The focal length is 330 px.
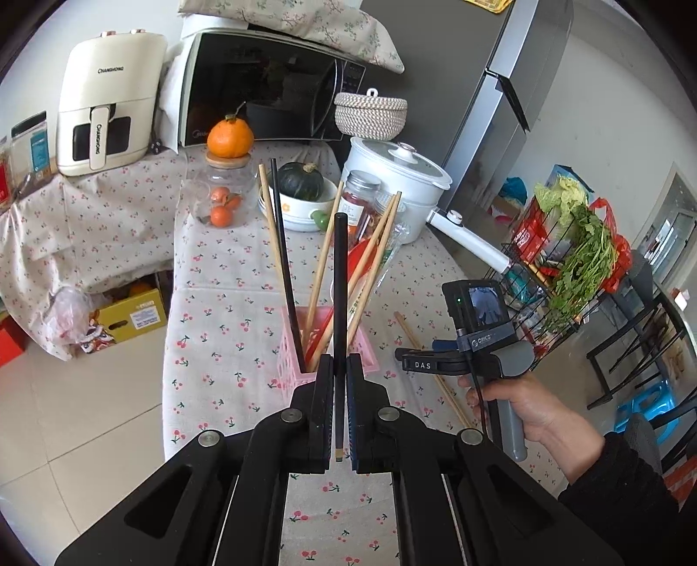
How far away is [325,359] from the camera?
4.13 inches

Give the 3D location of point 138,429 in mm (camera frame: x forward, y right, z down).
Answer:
(409, -445, 298)

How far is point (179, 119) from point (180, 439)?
529 millimetres

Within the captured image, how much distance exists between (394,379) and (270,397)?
166mm

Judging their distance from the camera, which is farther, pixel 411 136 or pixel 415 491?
pixel 411 136

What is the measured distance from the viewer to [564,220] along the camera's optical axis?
16.10 inches

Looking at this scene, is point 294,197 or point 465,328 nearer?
point 465,328

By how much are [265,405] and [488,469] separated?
0.266m

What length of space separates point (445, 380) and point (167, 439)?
1.231ft

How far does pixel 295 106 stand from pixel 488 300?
59.0cm

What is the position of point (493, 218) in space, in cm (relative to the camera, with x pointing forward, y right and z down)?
(233.8, 156.6, -77.5)

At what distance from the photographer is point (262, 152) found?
0.591 metres

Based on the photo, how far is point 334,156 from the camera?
764 mm

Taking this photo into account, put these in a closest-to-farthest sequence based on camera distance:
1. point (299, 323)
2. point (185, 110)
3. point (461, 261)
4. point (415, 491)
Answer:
point (415, 491), point (299, 323), point (185, 110), point (461, 261)

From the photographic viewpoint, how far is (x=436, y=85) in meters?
0.576

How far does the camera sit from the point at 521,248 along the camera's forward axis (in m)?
0.556

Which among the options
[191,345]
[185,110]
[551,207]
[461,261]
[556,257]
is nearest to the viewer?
[191,345]

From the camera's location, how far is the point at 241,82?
0.383 m

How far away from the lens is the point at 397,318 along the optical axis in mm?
431

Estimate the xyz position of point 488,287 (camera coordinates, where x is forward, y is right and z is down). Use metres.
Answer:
(0.287, 0.179, -0.008)

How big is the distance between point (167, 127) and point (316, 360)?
56.2 centimetres

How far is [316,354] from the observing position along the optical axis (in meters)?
0.259

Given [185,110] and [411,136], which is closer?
[185,110]
